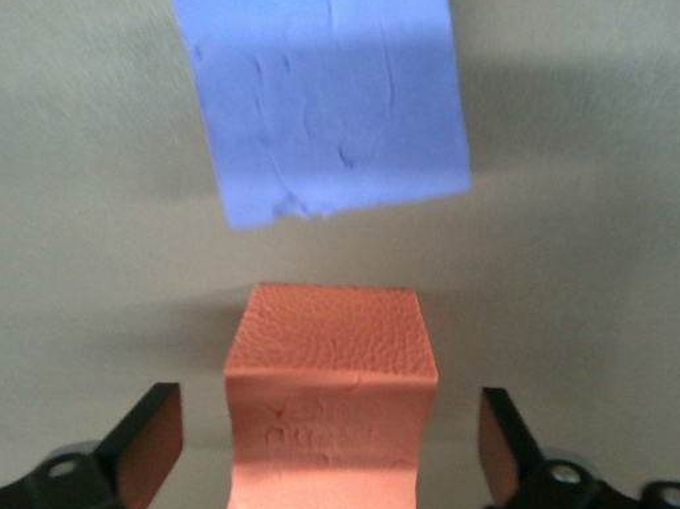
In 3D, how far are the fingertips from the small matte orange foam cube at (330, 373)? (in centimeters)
about 3.2 centimeters
